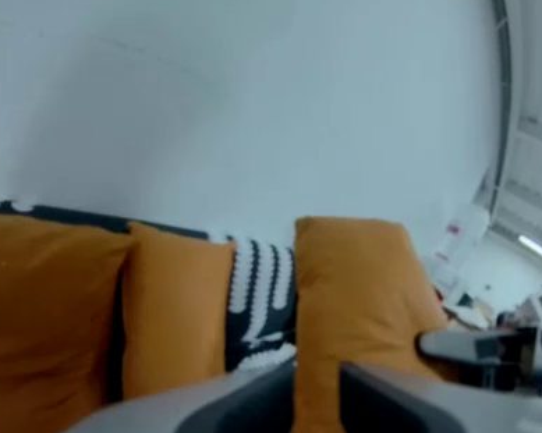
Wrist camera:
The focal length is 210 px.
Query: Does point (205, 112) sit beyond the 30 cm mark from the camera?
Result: Yep.
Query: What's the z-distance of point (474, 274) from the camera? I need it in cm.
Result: 349.6 cm from the camera.
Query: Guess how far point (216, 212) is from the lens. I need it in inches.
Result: The camera is 19.3 in from point (216, 212).
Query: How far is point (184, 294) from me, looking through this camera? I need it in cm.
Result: I'd say 30.7 cm.
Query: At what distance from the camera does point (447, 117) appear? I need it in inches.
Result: That's 33.6 in.
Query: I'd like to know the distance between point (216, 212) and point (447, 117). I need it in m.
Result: Estimated: 1.215 m.
